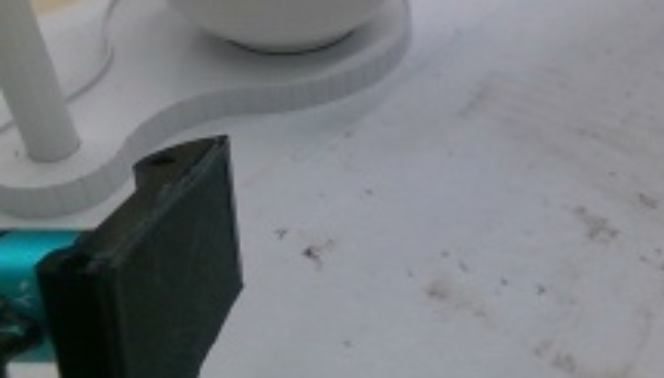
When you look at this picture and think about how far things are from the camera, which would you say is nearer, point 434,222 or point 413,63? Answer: Point 434,222
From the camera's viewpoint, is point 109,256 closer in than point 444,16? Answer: Yes
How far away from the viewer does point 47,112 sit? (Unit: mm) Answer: About 277 mm
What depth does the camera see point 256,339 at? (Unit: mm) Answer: About 233 mm
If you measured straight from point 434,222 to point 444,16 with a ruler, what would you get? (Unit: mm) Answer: About 177 mm
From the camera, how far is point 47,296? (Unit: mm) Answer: About 74 mm
